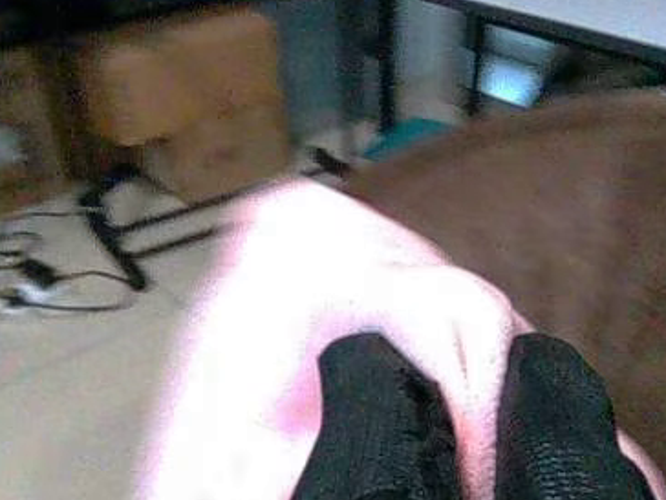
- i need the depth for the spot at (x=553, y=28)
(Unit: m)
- 0.834m
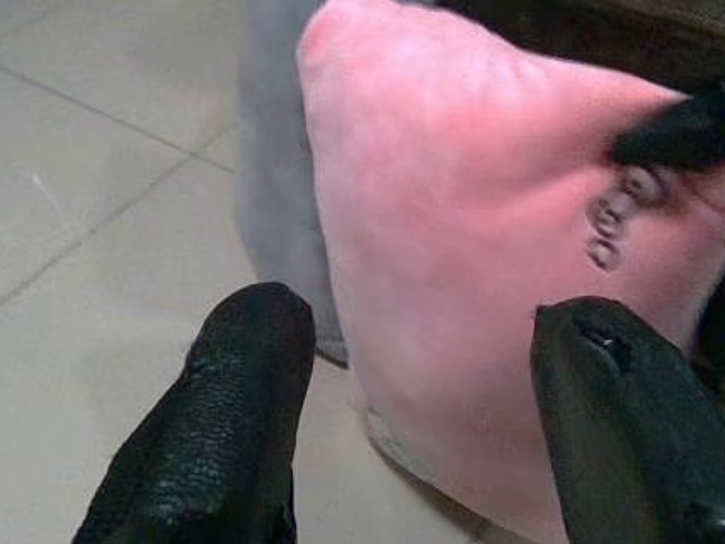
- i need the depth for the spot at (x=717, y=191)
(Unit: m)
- 0.316m
